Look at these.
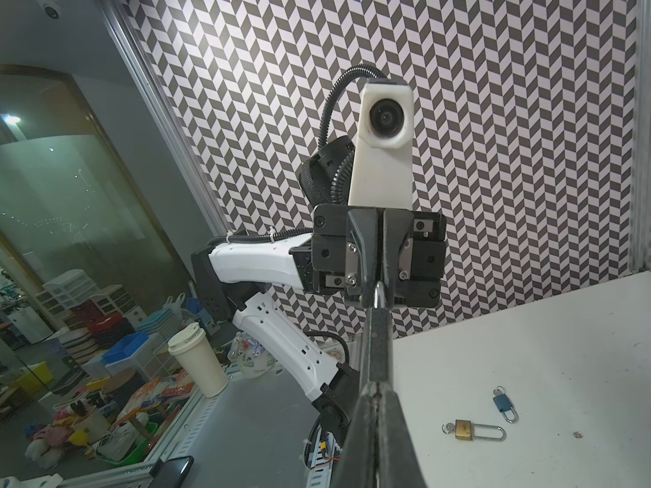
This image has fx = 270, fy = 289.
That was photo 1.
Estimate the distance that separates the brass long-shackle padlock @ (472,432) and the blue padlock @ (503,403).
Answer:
Roughly 3 inches.
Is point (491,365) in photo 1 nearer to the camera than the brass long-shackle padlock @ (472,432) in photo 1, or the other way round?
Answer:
Pretty sure it's the brass long-shackle padlock @ (472,432) in photo 1.
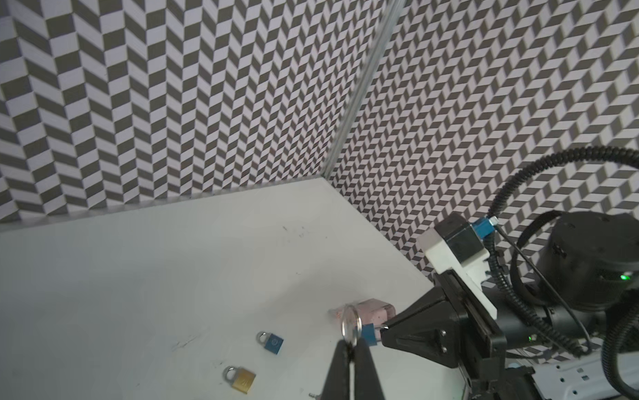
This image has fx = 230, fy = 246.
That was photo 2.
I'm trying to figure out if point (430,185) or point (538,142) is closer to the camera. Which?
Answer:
point (538,142)
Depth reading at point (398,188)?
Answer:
Its depth is about 30 inches.
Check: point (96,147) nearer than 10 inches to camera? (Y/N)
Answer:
N.
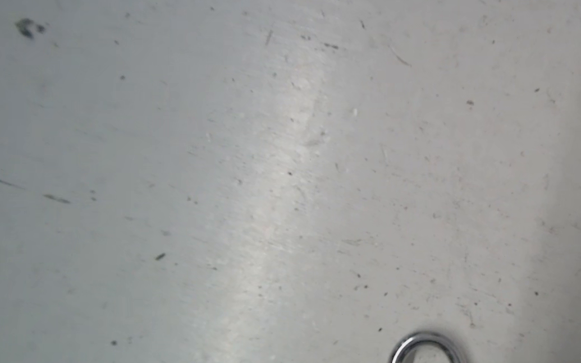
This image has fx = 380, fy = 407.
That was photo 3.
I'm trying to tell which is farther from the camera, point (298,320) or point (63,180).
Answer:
It would be point (63,180).
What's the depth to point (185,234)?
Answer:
Around 5 inches.
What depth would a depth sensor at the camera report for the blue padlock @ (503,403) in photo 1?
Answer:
Looks like 17 inches.
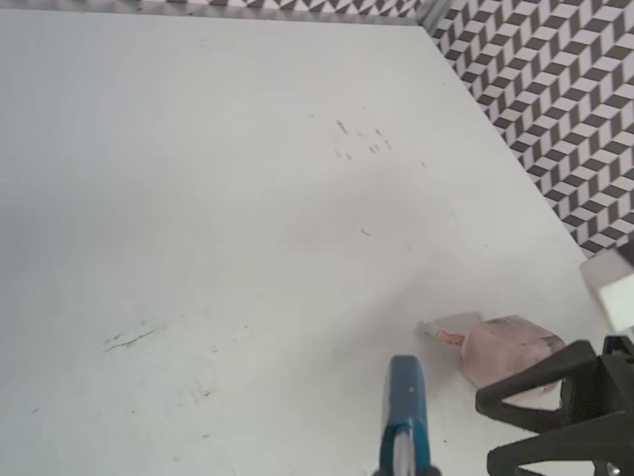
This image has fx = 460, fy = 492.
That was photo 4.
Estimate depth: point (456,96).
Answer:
About 27 inches from the camera.
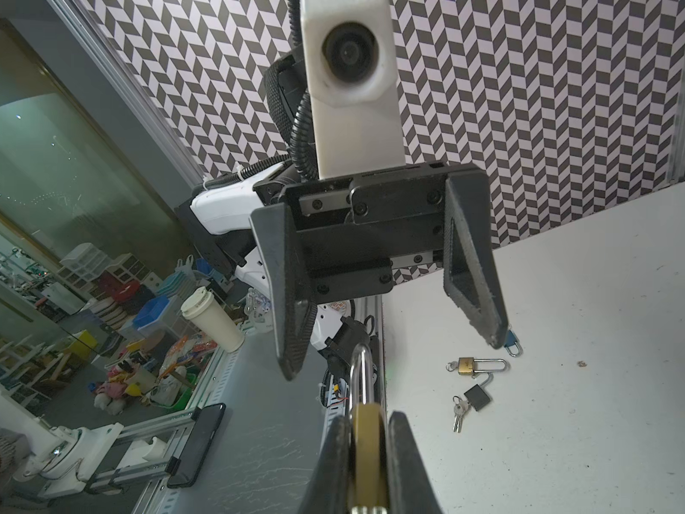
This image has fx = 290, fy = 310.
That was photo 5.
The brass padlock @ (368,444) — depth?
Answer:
3 inches from the camera.
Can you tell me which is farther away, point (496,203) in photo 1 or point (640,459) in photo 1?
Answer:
Point (496,203) in photo 1 sits farther back.
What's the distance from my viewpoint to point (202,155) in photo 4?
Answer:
Maybe 17 inches.
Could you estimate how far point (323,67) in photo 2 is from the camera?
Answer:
It's about 26 inches away.
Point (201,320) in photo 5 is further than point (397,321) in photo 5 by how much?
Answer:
Around 5 inches deeper.
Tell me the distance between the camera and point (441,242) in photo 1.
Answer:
Roughly 8 inches.
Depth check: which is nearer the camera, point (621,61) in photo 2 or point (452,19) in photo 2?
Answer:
Should be point (621,61) in photo 2.
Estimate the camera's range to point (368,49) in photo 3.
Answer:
Close to 5 inches.
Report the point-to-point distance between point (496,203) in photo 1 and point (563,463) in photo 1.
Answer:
About 19 inches, straight-line.
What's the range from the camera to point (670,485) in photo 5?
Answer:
Maybe 11 inches.
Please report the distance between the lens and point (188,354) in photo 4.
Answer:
About 13 inches from the camera.
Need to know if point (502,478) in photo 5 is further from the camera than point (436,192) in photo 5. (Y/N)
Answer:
Y.
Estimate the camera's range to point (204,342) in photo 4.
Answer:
Roughly 14 inches.
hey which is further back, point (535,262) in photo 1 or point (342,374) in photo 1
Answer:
point (535,262) in photo 1
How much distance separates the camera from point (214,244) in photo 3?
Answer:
Close to 5 inches.
